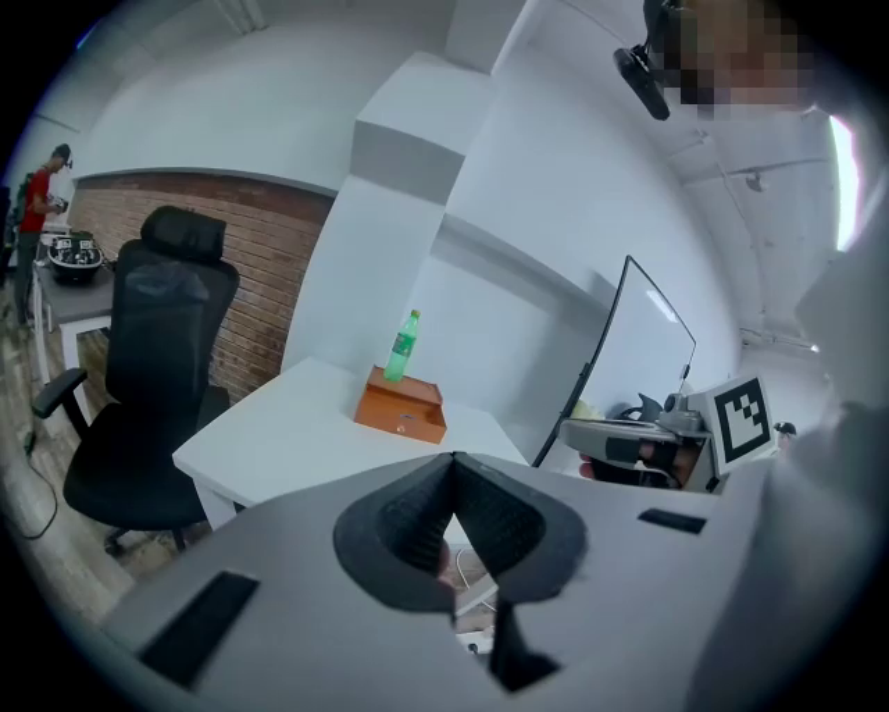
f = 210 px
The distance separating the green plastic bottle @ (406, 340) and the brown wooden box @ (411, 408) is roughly 215 mm.
